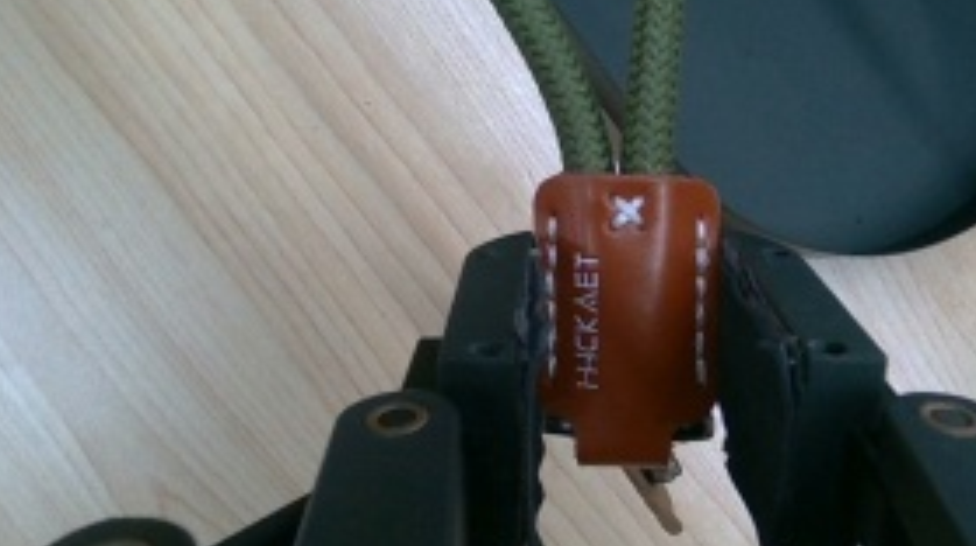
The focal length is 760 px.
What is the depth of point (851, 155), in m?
0.254
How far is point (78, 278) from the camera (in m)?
0.236
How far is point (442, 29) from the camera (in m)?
0.248
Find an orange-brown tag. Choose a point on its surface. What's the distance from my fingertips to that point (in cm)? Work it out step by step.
Where the fingertips would meet: pixel (622, 295), depth ~ 11.2 cm
Orange-brown tag: pixel (627, 229), depth ~ 9.4 cm
Ahead = object depth - fingertip depth = 9.4 - 11.2 = -1.8 cm
Right of the fingertips ~ -0.1 cm
Down from the fingertips ~ -0.9 cm
Straight-line distance = sqrt(ahead**2 + right**2 + down**2) = sqrt((-1.8)**2 + (-0.1)**2 + (-0.9)**2) = 2.0 cm
